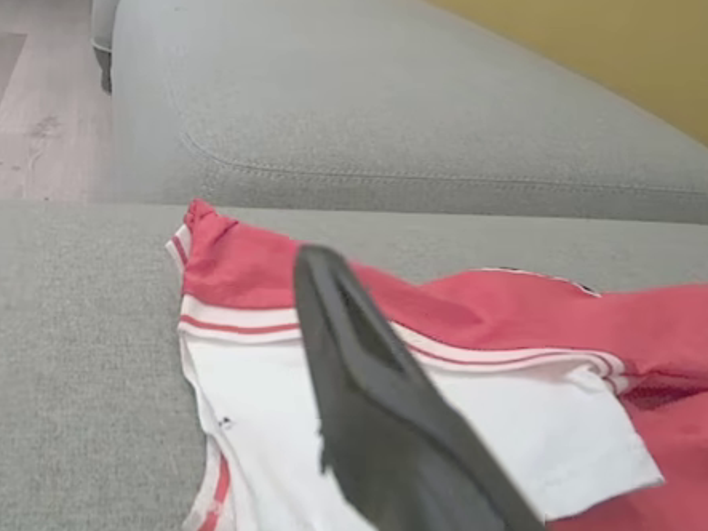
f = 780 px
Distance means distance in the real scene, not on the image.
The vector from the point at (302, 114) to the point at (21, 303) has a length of 429 millimetres.
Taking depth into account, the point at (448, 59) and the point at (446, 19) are 324 millimetres apart.
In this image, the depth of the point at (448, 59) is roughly 929 millimetres.
